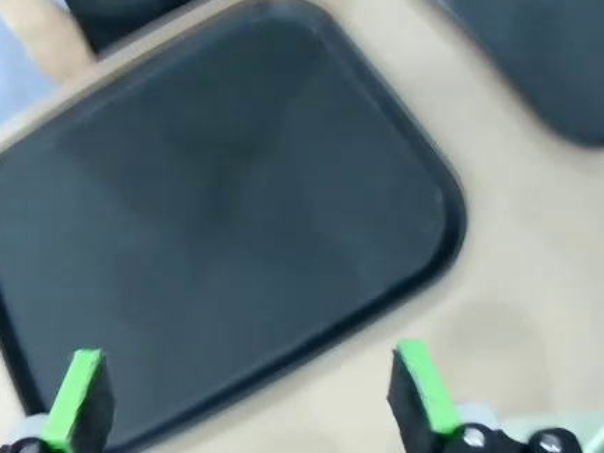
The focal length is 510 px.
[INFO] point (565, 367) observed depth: 31.4 cm.
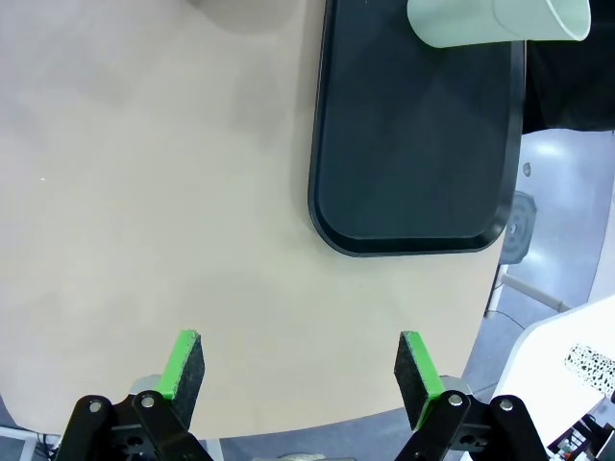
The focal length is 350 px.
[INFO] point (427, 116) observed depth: 31.6 cm.
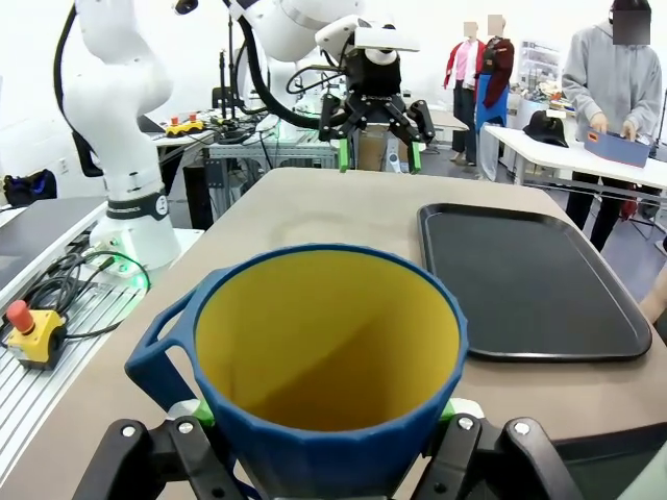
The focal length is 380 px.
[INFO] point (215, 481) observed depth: 7.1 cm.
